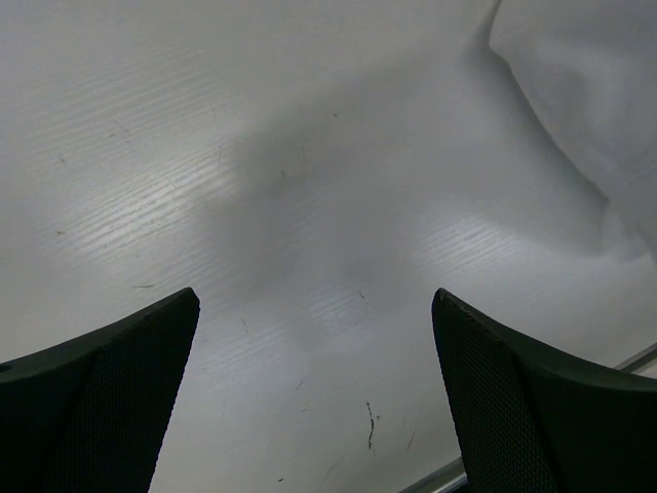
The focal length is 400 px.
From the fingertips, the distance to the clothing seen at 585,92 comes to 27.4 centimeters.
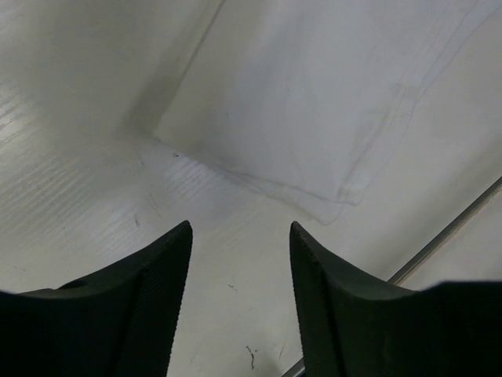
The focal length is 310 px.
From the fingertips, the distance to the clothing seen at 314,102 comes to 11.1 centimeters.
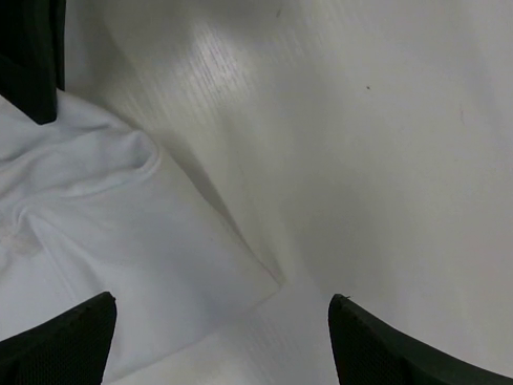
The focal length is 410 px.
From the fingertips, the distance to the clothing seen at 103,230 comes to 12.2 centimeters.
